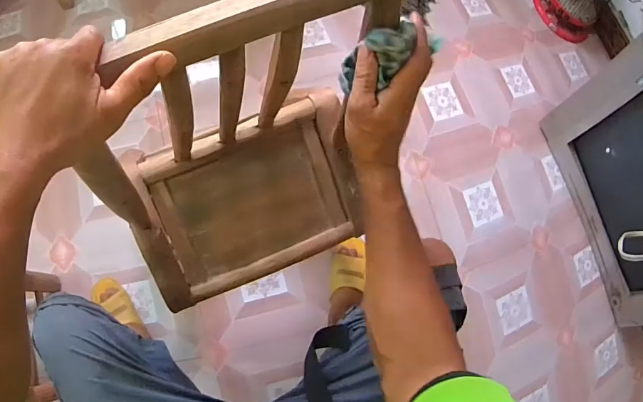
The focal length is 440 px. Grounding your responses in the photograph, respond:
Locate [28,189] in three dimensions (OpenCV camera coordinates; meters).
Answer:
(-0.185, -0.001, 0.236)

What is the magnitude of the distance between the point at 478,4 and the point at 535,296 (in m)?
0.958

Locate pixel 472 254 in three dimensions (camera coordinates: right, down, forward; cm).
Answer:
(40.8, 15.5, 113.4)

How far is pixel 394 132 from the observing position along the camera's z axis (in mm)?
442

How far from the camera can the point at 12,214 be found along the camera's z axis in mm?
229

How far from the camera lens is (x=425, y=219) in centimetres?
110.7

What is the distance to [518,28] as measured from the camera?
1.371m

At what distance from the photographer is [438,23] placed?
1.273 meters

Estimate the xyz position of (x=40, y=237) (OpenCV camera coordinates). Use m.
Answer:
(-0.657, 0.114, 0.893)

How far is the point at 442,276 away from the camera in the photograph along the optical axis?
1.840 ft

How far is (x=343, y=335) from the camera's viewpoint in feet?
1.856

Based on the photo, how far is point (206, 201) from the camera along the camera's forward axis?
68.5 centimetres

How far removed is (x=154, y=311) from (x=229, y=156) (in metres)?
0.503

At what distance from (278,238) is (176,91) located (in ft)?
1.334

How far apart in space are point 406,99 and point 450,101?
838 millimetres

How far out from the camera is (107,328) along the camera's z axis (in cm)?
49.5
